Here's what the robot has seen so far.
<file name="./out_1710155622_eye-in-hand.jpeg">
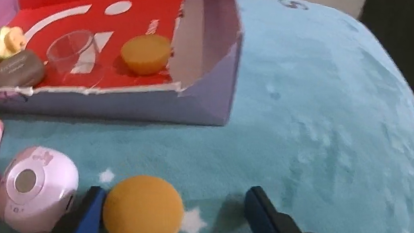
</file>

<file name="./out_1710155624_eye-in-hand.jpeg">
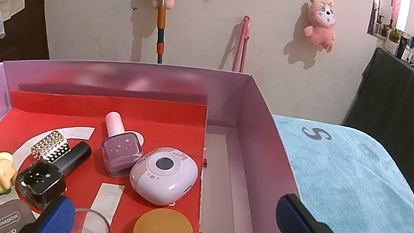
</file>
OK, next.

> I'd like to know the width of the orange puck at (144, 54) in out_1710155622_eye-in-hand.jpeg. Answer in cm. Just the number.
3.8
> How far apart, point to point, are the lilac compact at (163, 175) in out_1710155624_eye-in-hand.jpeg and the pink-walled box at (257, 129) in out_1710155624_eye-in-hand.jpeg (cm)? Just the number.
8.9
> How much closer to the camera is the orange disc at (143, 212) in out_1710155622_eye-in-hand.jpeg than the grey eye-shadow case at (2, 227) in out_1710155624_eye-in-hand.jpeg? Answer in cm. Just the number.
2.1
